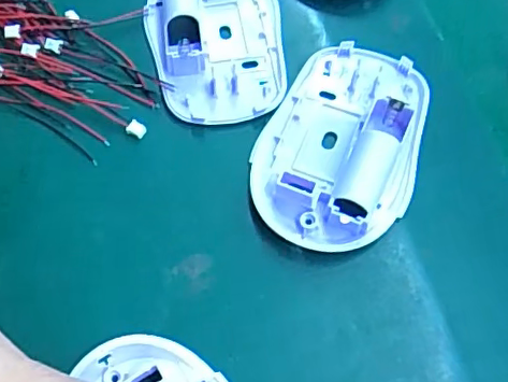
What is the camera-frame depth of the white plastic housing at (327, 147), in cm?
24.5
